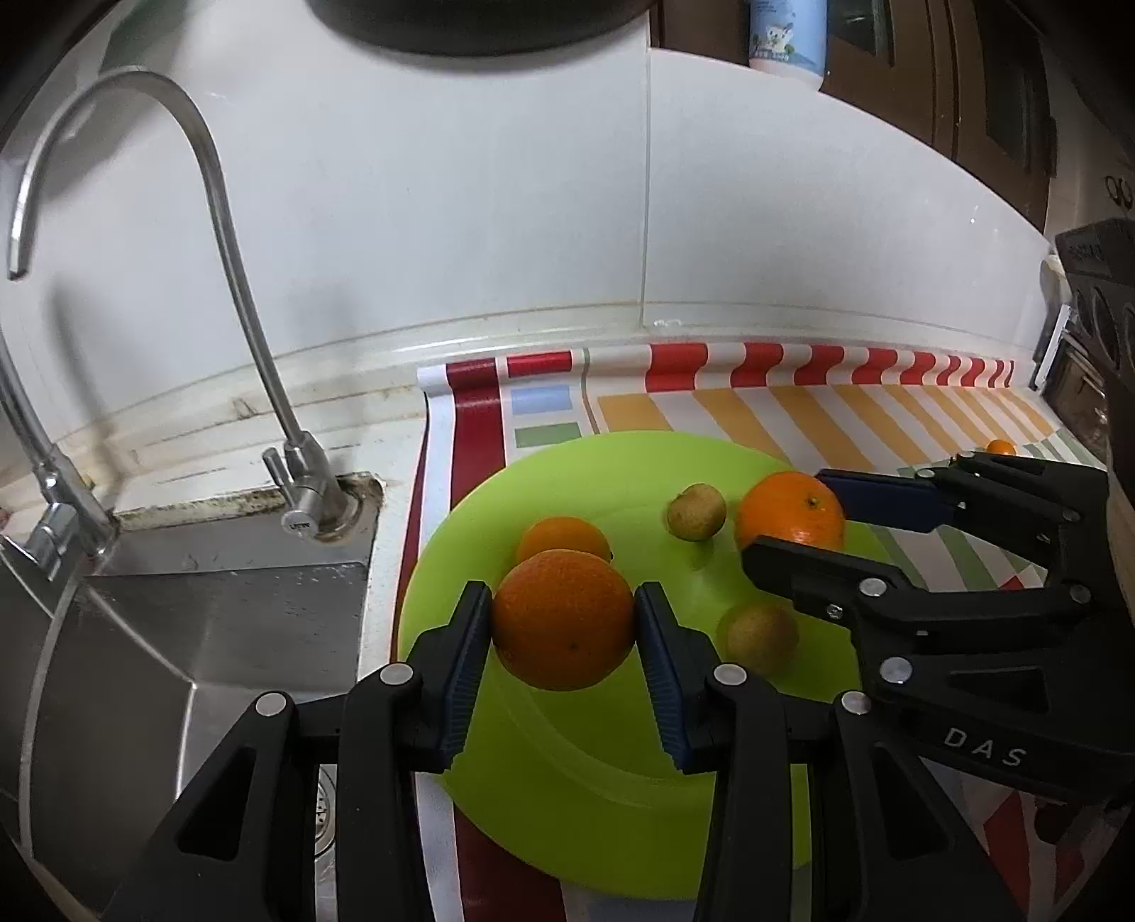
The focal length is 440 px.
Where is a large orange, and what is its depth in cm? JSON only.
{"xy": [561, 606], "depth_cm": 10.4}
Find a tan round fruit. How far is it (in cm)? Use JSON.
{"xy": [695, 513], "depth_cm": 18.9}
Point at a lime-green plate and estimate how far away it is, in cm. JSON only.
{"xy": [569, 779], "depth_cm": 11.8}
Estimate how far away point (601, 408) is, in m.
0.294
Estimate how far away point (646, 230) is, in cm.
24.8
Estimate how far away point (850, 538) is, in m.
0.181
